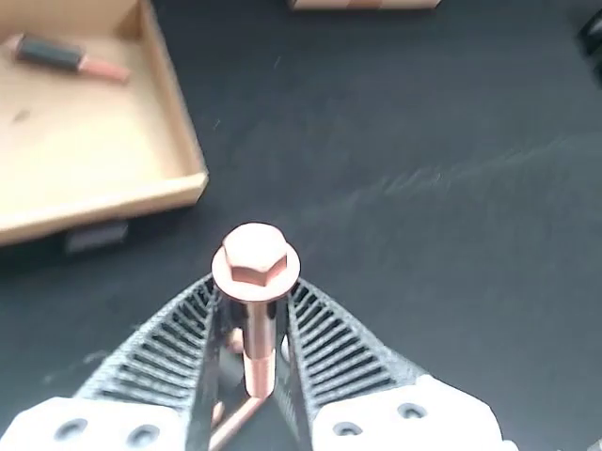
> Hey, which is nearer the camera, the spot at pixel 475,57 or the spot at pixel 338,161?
the spot at pixel 338,161
